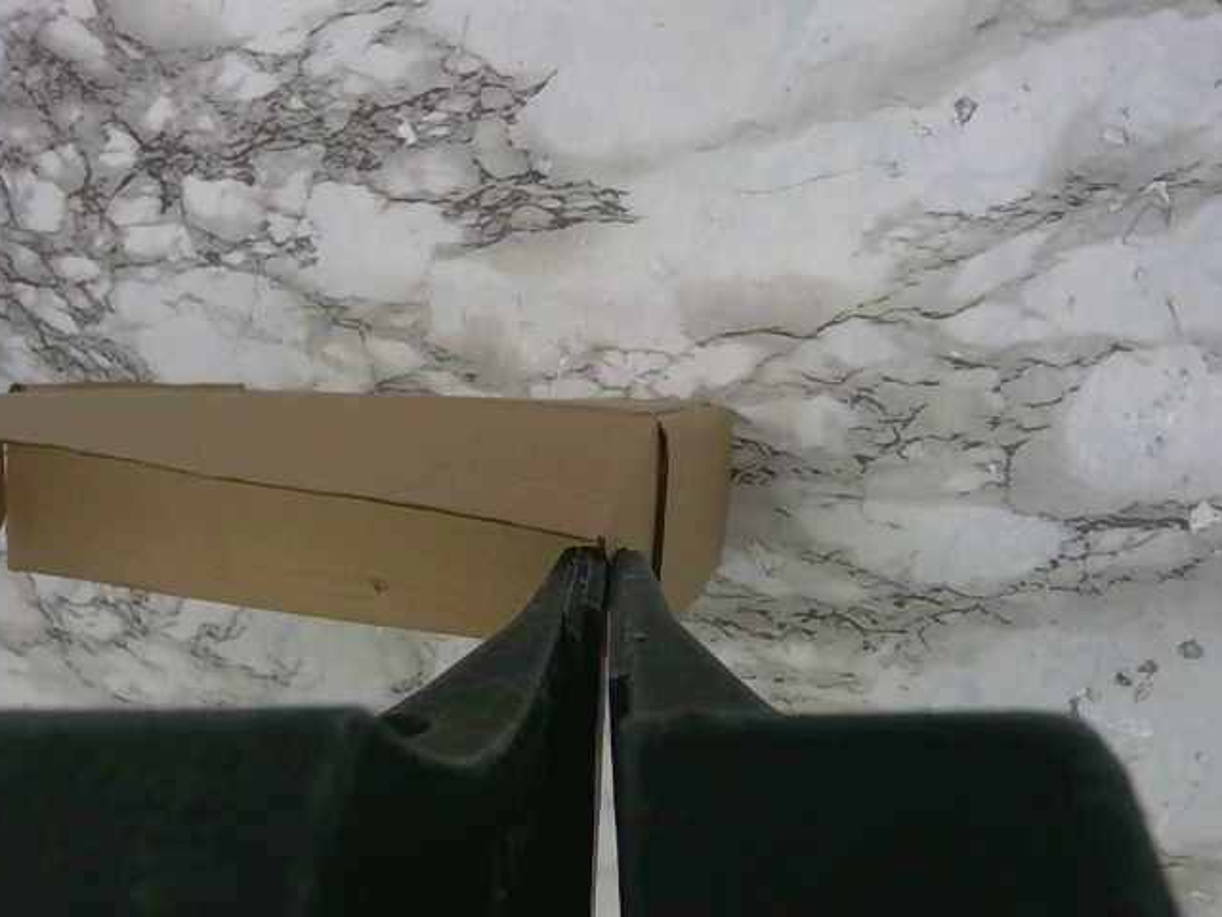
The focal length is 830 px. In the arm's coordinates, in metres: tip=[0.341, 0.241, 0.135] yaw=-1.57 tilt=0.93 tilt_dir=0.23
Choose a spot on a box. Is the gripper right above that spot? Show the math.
Box: pixel (130, 497)
Going straight down, the gripper lands at: (696, 541)
Error right in the picture ≈ -0.131 m
Error up in the picture ≈ 0.013 m
Picture right, in the arm's axes = (cos(yaw), sin(yaw)) = (cos(-1.57), sin(-1.57)) = (0.001, -1.000)
Picture up, in the arm's axes = (-sin(yaw), cos(yaw)) = (1.000, 0.001)
Move = error right · picture right + error up · picture up = -0.131 · (0.001, -1.000) + 0.013 · (1.000, 0.001) = (0.013, 0.131) m
Goal = tip + move = (0.341, 0.241) + (0.013, 0.131) = (0.354, 0.372) m
Distance to move = √(0.013² + 0.131²) = 0.132 m
Lined up (within 0.02 m)? 0.132 ≥ 0.02, so no
